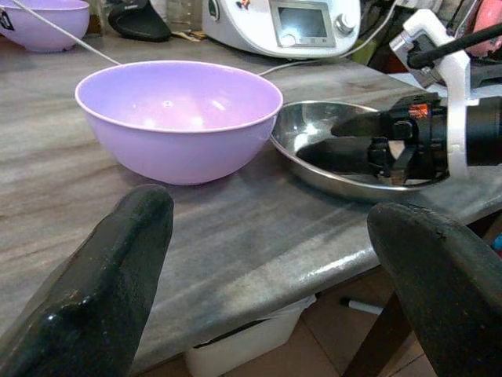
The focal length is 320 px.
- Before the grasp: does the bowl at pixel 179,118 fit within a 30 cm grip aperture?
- yes
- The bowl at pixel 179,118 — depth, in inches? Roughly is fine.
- Looks like 11 in.
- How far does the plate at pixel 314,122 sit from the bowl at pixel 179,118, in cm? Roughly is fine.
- Estimated: 13 cm.
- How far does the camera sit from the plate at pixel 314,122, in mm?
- Estimated at 323 mm.
